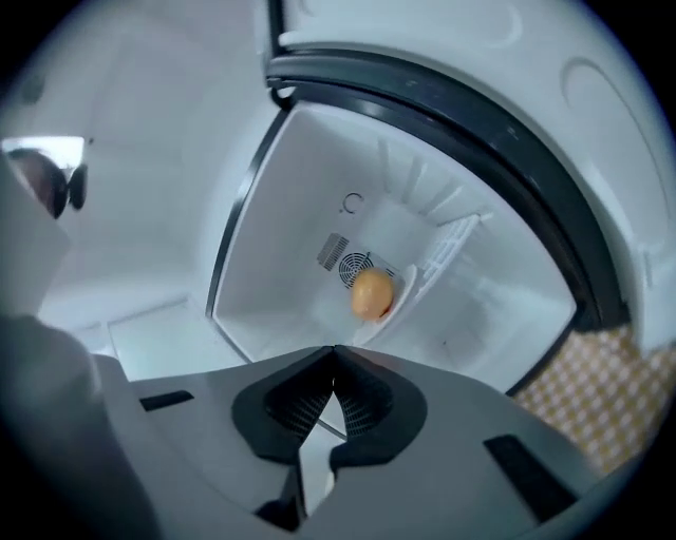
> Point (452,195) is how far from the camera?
~14.3 centimeters
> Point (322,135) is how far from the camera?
~17.7 centimeters
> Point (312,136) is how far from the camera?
~17.6 centimeters
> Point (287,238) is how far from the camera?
~29.9 centimeters
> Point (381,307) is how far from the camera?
~21.5 centimeters
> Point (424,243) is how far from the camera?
~31.1 centimeters
